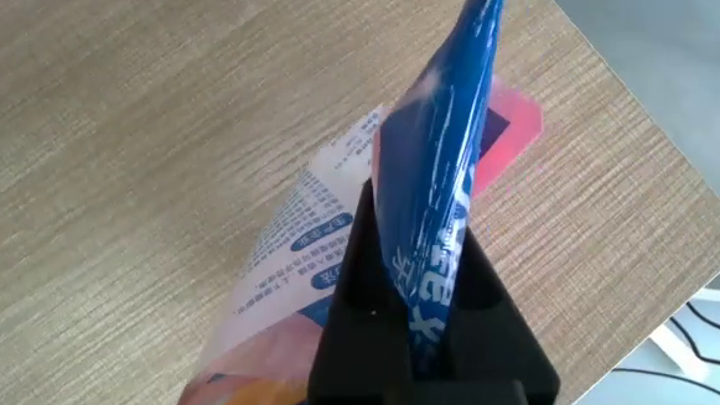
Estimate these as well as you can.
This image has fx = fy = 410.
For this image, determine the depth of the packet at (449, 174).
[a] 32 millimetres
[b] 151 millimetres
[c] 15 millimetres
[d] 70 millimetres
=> d
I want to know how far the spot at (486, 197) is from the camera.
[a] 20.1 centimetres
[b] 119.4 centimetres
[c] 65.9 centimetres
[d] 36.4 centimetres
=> a
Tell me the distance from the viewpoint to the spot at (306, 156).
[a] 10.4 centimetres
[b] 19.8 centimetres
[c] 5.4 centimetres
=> b
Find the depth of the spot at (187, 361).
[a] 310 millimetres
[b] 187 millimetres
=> b
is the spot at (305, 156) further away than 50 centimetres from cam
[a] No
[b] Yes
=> a
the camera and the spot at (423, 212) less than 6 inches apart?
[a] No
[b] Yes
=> b
